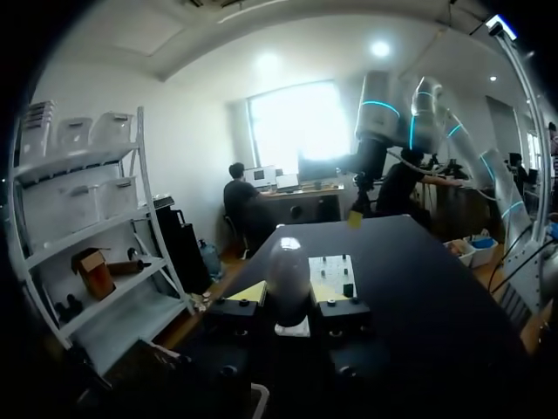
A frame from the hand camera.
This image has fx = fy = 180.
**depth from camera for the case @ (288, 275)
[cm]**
9.6

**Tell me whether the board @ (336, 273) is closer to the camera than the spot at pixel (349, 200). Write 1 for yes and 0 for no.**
1

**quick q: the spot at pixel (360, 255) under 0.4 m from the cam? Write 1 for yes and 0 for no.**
0

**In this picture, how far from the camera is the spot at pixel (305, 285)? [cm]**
9.8

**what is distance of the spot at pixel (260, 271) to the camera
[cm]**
53.2

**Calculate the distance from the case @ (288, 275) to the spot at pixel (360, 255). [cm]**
49.2

